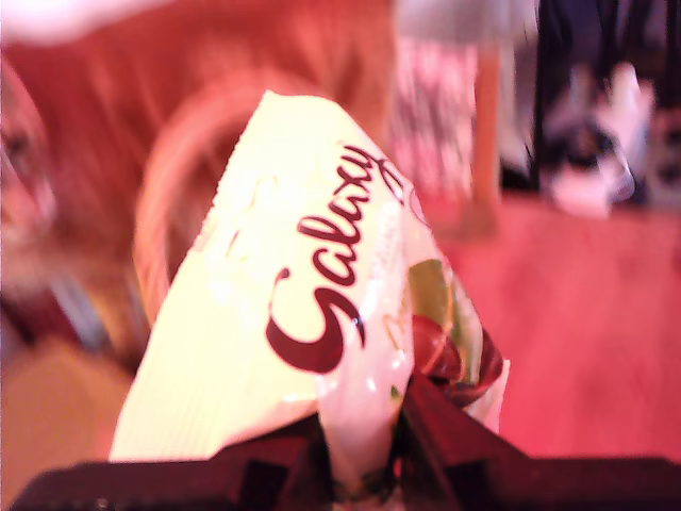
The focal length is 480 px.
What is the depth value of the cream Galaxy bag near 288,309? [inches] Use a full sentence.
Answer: The cream Galaxy bag near 288,309 sits 4.3 inches from the camera.
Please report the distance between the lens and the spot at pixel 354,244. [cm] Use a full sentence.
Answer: The z-distance from the camera to the spot at pixel 354,244 is 11.9 centimeters.
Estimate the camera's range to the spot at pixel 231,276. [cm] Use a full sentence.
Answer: In this image, the depth of the spot at pixel 231,276 is roughly 11.5 centimeters.
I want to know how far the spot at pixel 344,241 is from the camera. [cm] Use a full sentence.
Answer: The distance between the lens and the spot at pixel 344,241 is 11.9 centimeters.
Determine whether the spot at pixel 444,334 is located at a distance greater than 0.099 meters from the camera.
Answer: Yes
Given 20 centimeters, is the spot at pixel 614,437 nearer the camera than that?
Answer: No
